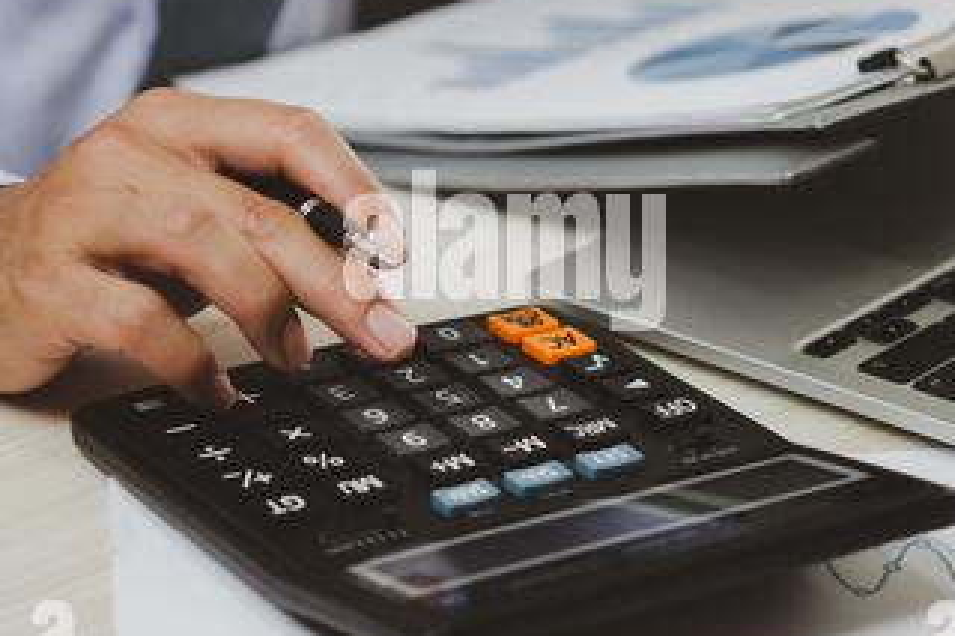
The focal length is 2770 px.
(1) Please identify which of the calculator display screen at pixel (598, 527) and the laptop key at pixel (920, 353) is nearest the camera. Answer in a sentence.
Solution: Of the calculator display screen at pixel (598, 527) and the laptop key at pixel (920, 353), the lower depth value goes to the calculator display screen.
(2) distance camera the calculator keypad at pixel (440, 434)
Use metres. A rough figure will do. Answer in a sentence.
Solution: Seen from the camera, the calculator keypad at pixel (440, 434) lies at a depth of 0.63 metres.
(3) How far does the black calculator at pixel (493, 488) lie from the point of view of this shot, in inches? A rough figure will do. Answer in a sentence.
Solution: Seen from the camera, the black calculator at pixel (493, 488) lies at a depth of 24 inches.
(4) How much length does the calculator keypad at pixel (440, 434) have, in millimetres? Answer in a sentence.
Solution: From one end to the other, the calculator keypad at pixel (440, 434) is roughly 132 millimetres.
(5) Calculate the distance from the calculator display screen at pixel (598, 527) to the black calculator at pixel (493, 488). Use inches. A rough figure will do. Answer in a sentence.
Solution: The direct distance between the calculator display screen at pixel (598, 527) and the black calculator at pixel (493, 488) works out to 1 inch.
